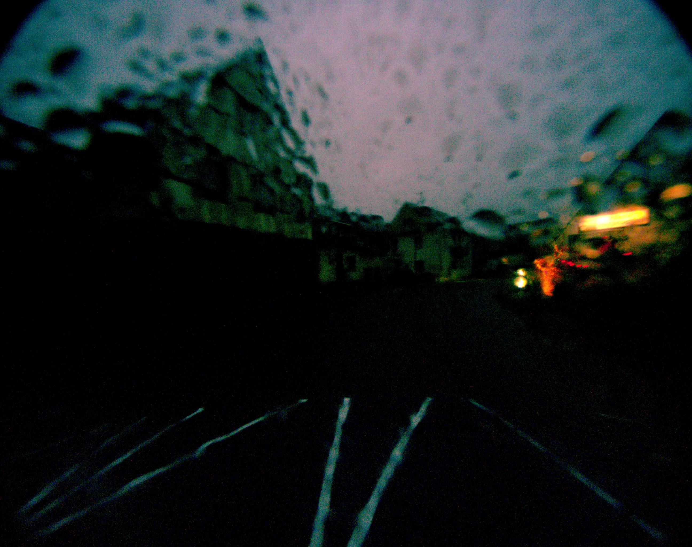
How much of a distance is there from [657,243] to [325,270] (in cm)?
1686

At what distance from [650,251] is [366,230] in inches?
904

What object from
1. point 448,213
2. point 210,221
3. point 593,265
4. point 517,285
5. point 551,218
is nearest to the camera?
point 210,221

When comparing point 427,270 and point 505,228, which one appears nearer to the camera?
point 427,270

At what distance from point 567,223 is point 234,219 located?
15.5m

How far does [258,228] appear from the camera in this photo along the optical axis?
7806mm

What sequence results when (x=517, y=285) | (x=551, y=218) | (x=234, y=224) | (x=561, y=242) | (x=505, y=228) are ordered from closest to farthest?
(x=234, y=224), (x=561, y=242), (x=517, y=285), (x=551, y=218), (x=505, y=228)

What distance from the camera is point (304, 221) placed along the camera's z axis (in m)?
10.6

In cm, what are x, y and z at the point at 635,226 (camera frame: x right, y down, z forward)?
(1253, -217, 1058)

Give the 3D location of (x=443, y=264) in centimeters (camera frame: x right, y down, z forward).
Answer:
(1212, -146, 3058)

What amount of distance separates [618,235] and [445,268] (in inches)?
794

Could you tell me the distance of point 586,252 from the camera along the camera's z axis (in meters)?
11.9

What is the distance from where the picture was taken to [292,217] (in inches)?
415

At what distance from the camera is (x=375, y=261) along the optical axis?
26.3 meters

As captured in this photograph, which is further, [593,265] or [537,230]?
[537,230]

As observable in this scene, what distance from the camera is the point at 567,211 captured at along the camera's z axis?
12.2 meters

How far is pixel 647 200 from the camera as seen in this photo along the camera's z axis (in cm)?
1030

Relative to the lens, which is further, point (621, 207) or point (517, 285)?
point (517, 285)

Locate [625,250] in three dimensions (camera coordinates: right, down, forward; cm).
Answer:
(1245, -114, 1089)

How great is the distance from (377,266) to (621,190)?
18501 mm

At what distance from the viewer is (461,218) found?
114 feet

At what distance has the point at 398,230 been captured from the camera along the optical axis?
1353 inches

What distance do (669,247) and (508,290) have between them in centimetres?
833
